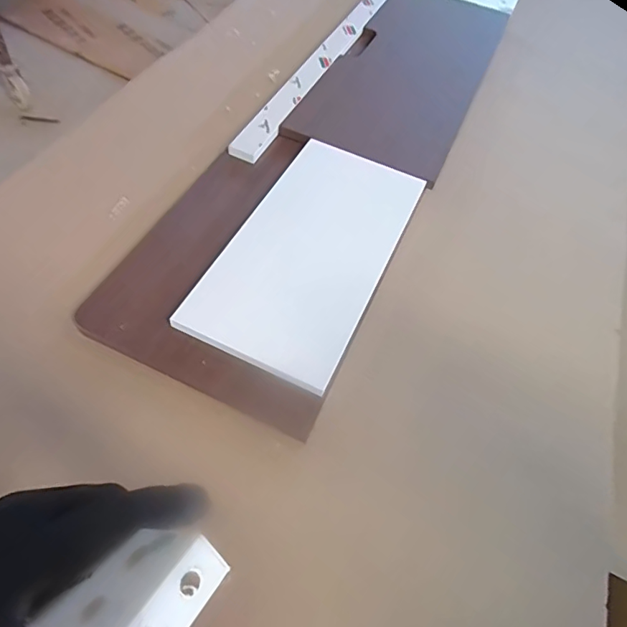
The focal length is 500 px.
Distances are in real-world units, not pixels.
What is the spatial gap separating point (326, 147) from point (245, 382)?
0.469 metres

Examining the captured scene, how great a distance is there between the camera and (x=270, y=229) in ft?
2.477

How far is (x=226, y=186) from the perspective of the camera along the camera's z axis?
2.674 feet

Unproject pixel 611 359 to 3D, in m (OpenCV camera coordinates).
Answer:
(0.417, 0.065, 0.717)

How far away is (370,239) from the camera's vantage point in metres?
0.781

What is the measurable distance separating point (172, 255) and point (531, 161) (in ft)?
2.119

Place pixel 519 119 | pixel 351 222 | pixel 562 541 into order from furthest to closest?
1. pixel 519 119
2. pixel 351 222
3. pixel 562 541

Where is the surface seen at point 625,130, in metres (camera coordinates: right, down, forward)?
(0.648, -0.381, 1.060)

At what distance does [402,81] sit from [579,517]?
2.827 feet

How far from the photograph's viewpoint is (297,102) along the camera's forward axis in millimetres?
951

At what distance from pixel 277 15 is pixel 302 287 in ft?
2.582

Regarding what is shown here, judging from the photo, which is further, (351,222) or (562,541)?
(351,222)

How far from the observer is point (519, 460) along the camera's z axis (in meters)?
0.678

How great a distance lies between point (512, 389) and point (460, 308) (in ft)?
0.452

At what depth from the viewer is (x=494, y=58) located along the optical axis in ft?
3.702

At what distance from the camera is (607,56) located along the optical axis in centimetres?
122.4

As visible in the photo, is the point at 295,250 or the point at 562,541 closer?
the point at 562,541

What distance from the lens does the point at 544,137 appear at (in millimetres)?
985

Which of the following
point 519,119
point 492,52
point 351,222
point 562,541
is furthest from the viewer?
point 492,52

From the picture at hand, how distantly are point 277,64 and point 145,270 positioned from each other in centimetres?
61.2

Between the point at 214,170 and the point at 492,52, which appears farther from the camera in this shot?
the point at 492,52

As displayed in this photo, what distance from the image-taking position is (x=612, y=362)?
716mm

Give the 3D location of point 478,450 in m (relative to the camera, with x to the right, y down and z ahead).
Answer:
(0.228, 0.190, 0.706)
